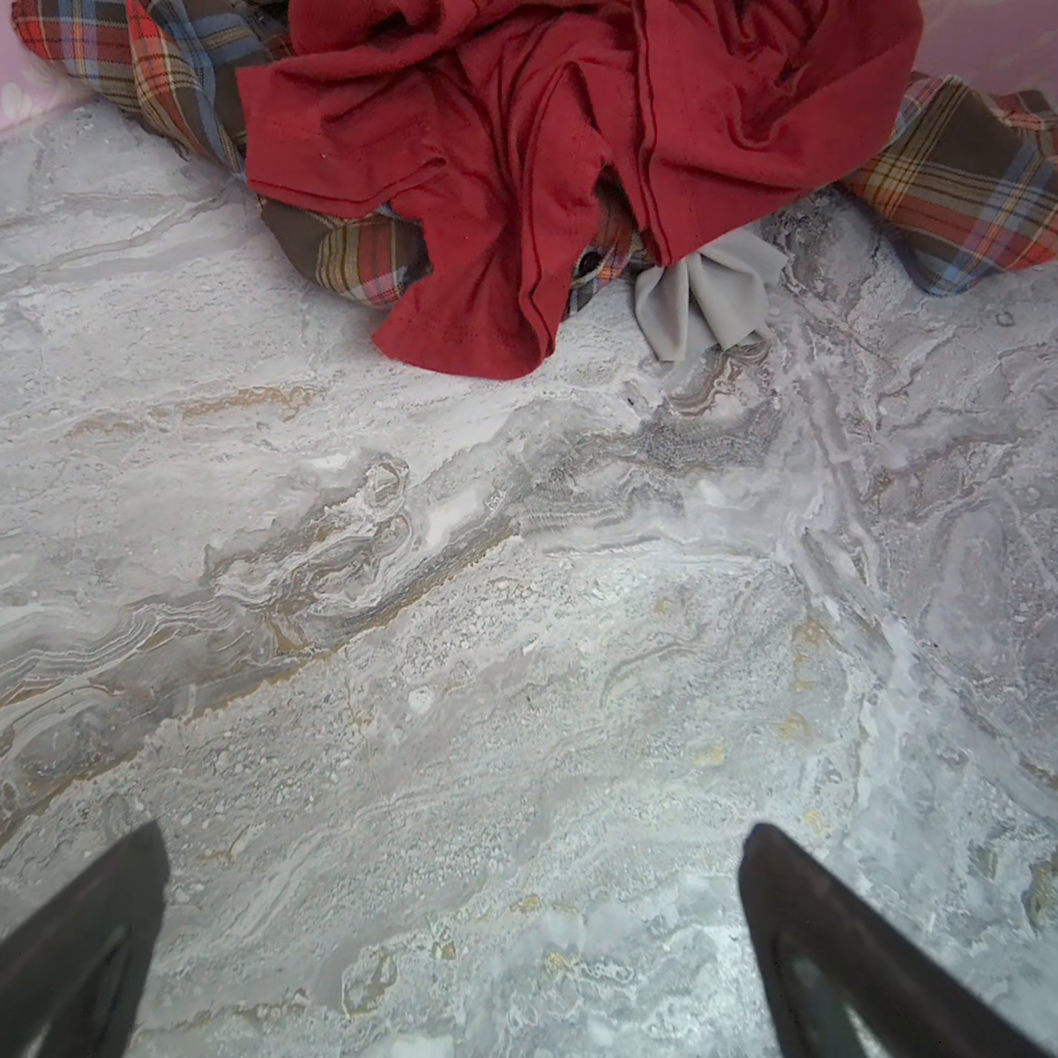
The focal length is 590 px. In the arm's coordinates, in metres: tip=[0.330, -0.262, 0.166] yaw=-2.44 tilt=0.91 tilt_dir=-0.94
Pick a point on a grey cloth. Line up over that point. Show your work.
Grey cloth: pixel (703, 306)
Where the gripper would land: (412, 836)
Gap right in the picture ≈ 0.157 m
Gap up in the picture ≈ 0.247 m
Picture right, in the arm's axes = (cos(yaw), sin(yaw)) = (cos(-2.44), sin(-2.44)) = (-0.764, -0.645)
Picture up, in the arm's axes = (-sin(yaw), cos(yaw)) = (0.645, -0.764)
Move = gap right × picture right + gap up × picture up = 0.157 × (-0.764, -0.645) + 0.247 × (0.645, -0.764) = (0.039, -0.290) m
Target = tip + move = (0.330, -0.262) + (0.039, -0.290) = (0.369, -0.552) m
Length of the move = √(0.039² + (-0.290)²) = 0.293 m
Lined up already (within 0.02 m)? 0.293 ≥ 0.02, so no
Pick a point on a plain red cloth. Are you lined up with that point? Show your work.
Plain red cloth: pixel (462, 112)
Where the gripper would land: (412, 836)
Gap right in the picture ≈ 0.016 m
Gap up in the picture ≈ 0.312 m
Picture right, in the arm's axes = (cos(yaw), sin(yaw)) = (cos(-2.44), sin(-2.44)) = (-0.764, -0.645)
Picture up, in the arm's axes = (-sin(yaw), cos(yaw)) = (0.645, -0.764)
Move = gap right × picture right + gap up × picture up = 0.016 × (-0.764, -0.645) + 0.312 × (0.645, -0.764) = (0.189, -0.249) m
Target = tip + move = (0.330, -0.262) + (0.189, -0.249) = (0.519, -0.511) m
Length of the move = √(0.189² + (-0.249)²) = 0.313 m
Lined up (within 0.02 m)? 0.313 ≥ 0.02, so no
